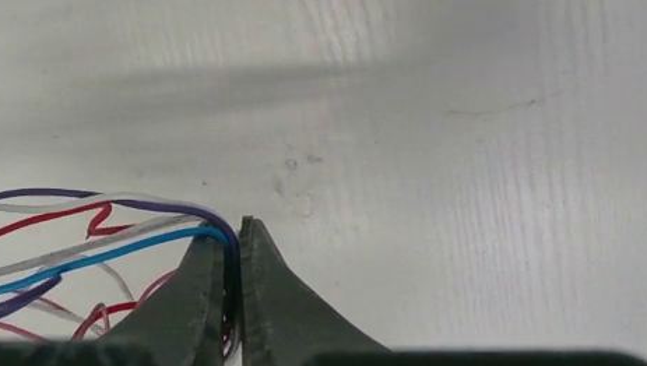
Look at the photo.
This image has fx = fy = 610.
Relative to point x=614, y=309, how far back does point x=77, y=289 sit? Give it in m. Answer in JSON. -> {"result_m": 0.046}
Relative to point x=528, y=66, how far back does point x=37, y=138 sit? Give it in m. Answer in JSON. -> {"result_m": 0.052}
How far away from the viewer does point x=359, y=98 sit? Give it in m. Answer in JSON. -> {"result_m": 0.228}
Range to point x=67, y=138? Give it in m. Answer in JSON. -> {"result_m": 0.262}
